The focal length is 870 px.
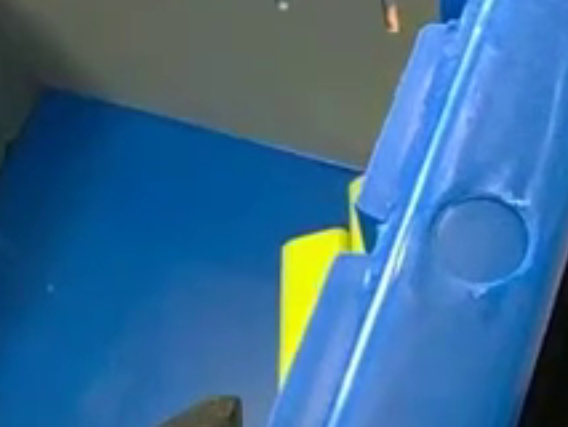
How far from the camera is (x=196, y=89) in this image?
0.330m

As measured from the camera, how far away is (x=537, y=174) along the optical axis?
89 millimetres

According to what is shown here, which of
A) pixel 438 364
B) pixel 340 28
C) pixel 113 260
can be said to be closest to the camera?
pixel 438 364

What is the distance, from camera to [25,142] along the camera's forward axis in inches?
14.42

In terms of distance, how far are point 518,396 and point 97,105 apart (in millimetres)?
311

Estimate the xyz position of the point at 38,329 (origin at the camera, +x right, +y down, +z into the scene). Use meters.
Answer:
(-0.091, 0.044, 0.329)

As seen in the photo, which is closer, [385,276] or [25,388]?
[385,276]

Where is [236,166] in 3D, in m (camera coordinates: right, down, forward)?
(-0.018, -0.018, 0.343)

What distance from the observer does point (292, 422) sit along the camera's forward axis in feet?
0.291

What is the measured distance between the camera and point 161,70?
33.0 centimetres

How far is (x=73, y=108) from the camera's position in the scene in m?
0.371

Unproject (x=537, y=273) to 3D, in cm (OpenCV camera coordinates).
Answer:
(2.6, 0.6, 8.5)

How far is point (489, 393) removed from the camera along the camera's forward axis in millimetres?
82

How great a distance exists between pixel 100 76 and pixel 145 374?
12.1 centimetres

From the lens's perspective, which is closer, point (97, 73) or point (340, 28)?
point (340, 28)

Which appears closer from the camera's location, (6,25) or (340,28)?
(340,28)

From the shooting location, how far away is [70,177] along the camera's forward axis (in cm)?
35.6

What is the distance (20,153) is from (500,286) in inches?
12.14

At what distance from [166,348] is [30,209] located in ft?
0.282

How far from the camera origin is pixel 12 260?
345 millimetres

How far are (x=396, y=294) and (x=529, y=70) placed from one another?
2.9 cm

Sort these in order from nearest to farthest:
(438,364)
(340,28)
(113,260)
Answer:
(438,364) < (340,28) < (113,260)

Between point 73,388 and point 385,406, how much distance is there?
250mm
